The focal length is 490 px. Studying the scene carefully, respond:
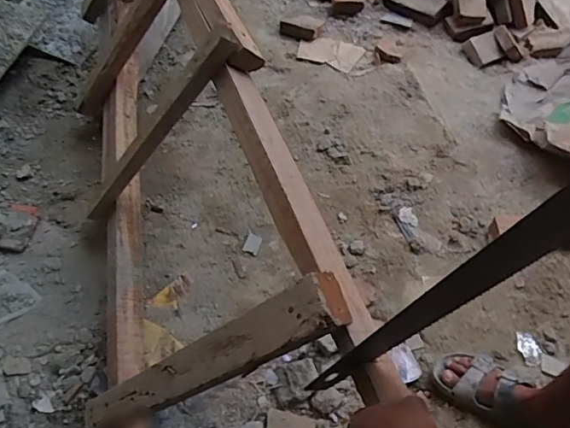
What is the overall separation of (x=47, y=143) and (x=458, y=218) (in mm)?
1019

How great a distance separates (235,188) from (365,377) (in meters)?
0.748

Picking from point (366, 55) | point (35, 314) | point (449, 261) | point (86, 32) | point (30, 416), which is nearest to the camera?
point (30, 416)

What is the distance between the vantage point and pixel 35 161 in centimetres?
115.3

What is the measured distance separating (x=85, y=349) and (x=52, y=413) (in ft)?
0.404

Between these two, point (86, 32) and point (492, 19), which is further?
point (492, 19)

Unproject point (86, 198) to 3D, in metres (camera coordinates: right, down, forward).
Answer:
(-0.455, -0.035, 1.116)

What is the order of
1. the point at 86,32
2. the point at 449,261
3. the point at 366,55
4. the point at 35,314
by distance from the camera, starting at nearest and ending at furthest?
1. the point at 35,314
2. the point at 449,261
3. the point at 86,32
4. the point at 366,55

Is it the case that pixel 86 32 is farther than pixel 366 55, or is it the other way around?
pixel 366 55

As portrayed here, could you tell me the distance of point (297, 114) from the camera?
1.352m

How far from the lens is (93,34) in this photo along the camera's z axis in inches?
54.12

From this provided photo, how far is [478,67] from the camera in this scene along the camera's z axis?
1.581 metres

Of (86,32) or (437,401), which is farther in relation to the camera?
(86,32)

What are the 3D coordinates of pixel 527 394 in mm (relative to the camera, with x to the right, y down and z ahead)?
(431, 320, 886)

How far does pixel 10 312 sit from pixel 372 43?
4.162 ft

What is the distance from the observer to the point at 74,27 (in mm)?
1393

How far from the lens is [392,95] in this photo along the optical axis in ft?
4.692

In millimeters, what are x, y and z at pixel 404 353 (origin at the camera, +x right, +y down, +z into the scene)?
(243, 283, 1007)

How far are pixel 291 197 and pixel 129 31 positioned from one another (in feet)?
2.002

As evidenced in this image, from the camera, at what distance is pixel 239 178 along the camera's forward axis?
3.932ft

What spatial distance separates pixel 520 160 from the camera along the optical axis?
1.325 m

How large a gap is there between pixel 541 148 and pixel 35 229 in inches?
49.94

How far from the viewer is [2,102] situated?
1225 millimetres
